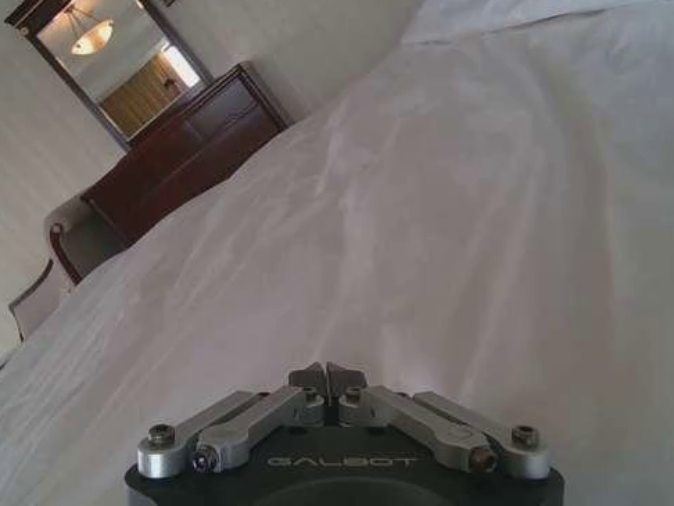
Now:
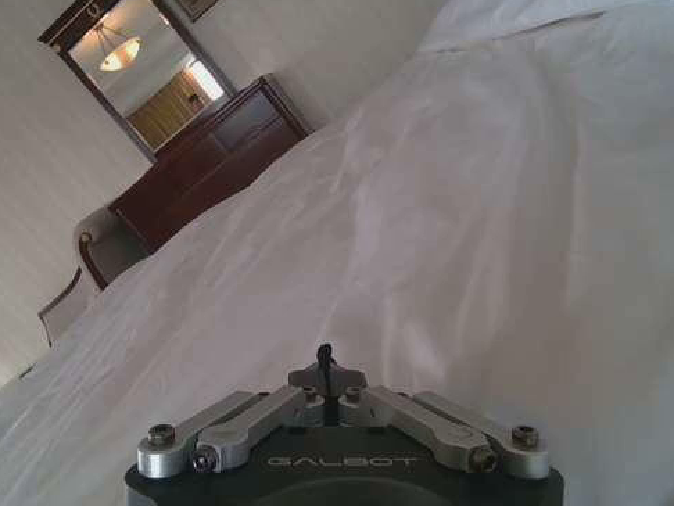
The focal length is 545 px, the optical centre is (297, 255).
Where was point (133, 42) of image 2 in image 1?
[105, 25]
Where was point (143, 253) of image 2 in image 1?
[119, 245]
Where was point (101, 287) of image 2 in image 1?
[75, 281]
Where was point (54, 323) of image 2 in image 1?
[26, 316]
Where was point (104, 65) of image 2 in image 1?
[75, 49]
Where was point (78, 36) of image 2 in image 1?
[47, 18]
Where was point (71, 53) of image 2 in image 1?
[40, 36]
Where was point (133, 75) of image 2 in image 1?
[106, 60]
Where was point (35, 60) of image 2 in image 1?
[1, 43]
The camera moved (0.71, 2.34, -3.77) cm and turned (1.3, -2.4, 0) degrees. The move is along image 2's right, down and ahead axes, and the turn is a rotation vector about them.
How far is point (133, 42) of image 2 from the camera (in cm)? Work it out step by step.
Same point in image 1: (105, 25)
Lens distortion: small
Without the rotation = (105, 25) rotated by (-1.3, 2.4, 0) degrees = (132, 42)
Disparity in x = 132 - 133 = -1 px, too small to triangulate
Estimated depth: about 324.2 cm
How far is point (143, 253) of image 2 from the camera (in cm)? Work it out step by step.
Same point in image 1: (119, 245)
Lens distortion: small
Without the rotation = (119, 245) rotated by (-1.3, 2.4, 0) degrees = (144, 257)
Disparity in y = 257 - 253 = 4 px, too small to triangulate
Estimated depth: about 340.2 cm
